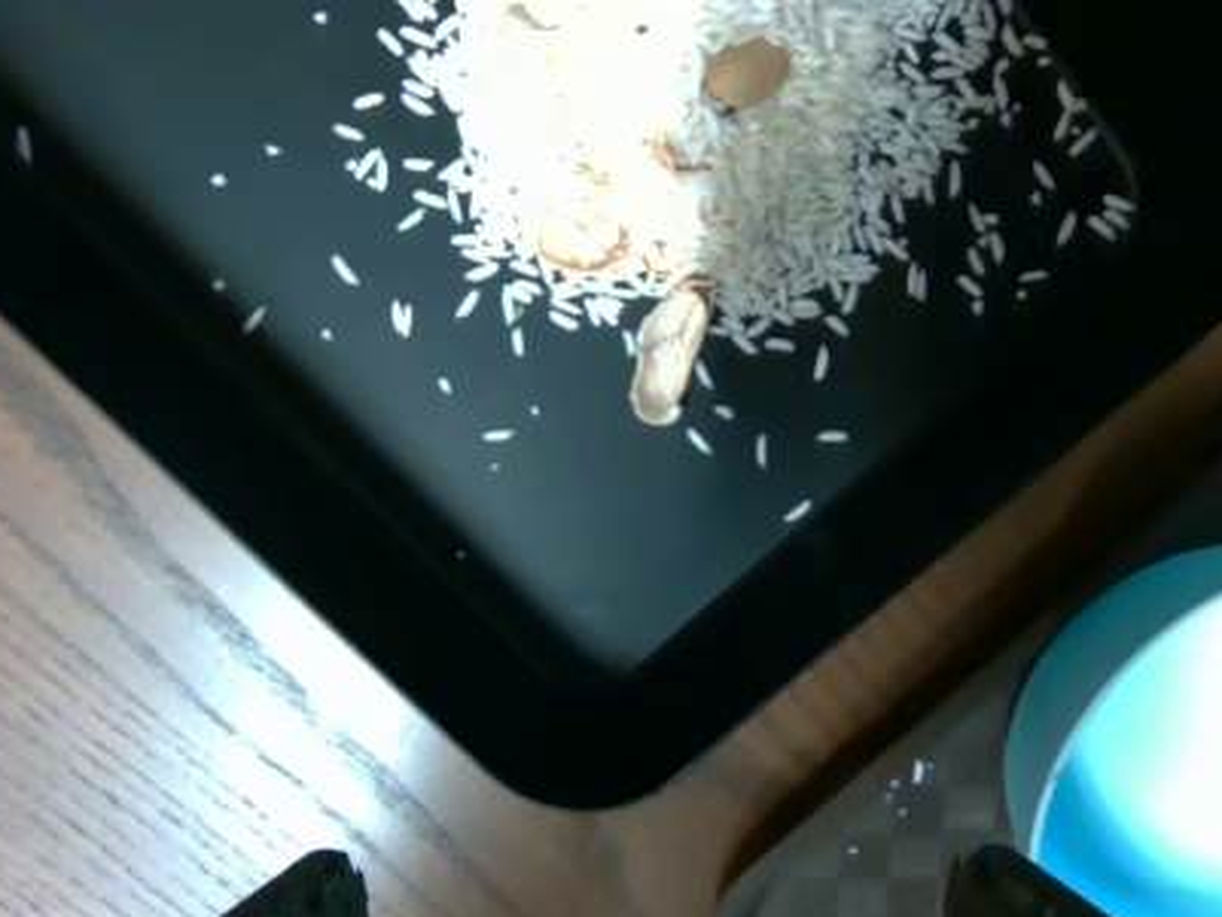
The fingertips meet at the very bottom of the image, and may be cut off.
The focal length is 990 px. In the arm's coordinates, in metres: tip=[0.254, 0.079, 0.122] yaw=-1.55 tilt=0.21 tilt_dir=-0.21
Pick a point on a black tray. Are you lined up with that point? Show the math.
Black tray: at (577, 592)
Going straight down, the gripper lands at: (618, 556)
Gap right in the picture ≈ -0.009 m
Gap up in the picture ≈ -0.009 m
Picture right, in the arm's axes = (cos(yaw), sin(yaw)) = (cos(-1.55), sin(-1.55)) = (0.021, -1.000)
Picture up, in the arm's axes = (-sin(yaw), cos(yaw)) = (1.000, 0.021)
Move = gap right × picture right + gap up × picture up = -0.009 × (0.021, -1.000) + (-0.009) × (1.000, 0.021) = (-0.009, 0.009) m
New position = tip + move = (0.254, 0.079) + (-0.009, 0.009) = (0.245, 0.088) m
Distance to move = √((-0.009)² + 0.009²) = 0.013 m
Lined up (within 0.02 m)? 0.013 < 0.02, so yes
